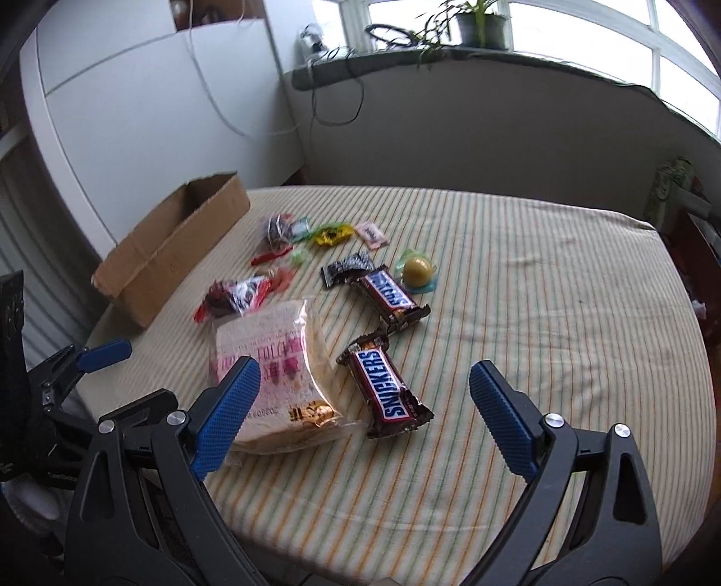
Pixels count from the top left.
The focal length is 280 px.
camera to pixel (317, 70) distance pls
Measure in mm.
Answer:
579 millimeters
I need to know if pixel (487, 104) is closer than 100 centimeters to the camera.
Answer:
yes
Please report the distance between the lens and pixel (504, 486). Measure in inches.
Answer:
4.7 inches
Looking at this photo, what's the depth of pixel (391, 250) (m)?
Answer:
0.280 meters
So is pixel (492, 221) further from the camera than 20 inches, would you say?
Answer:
no
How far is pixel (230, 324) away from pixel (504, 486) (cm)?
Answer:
23.0 centimeters
